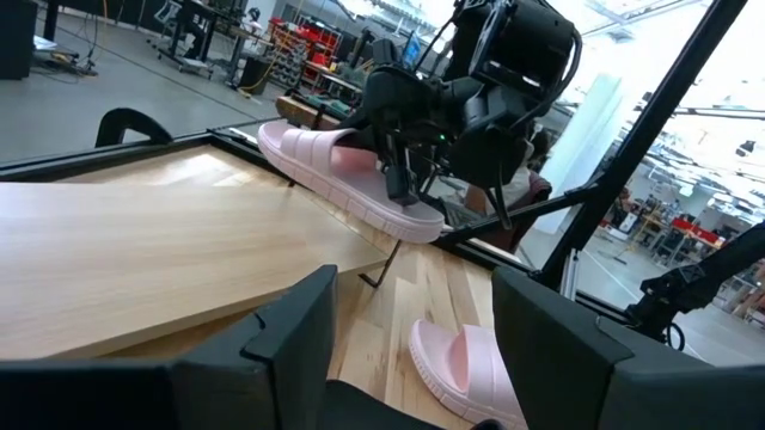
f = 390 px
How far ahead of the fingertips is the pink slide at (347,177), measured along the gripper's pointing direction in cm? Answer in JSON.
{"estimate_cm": 30.4}

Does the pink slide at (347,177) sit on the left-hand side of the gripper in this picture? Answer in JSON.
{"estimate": true}

